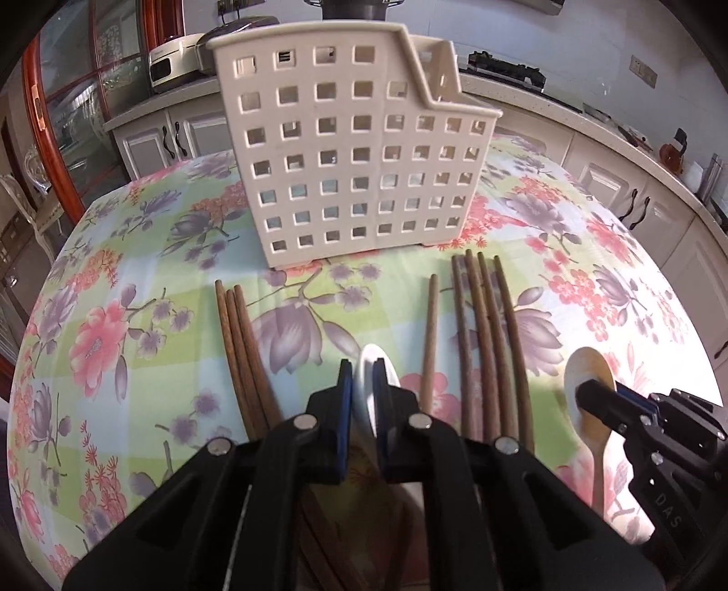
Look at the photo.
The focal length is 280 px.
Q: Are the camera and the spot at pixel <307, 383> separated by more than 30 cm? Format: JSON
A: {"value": false}
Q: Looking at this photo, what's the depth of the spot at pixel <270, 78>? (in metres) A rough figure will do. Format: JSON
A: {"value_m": 0.09}
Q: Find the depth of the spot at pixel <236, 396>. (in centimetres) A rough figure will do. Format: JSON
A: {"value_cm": 13}
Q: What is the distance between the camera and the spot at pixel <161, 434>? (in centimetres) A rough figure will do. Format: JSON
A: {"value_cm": 11}
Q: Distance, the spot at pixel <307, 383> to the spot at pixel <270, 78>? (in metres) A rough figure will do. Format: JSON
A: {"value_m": 0.15}
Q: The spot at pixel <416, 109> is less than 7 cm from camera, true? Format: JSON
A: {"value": false}
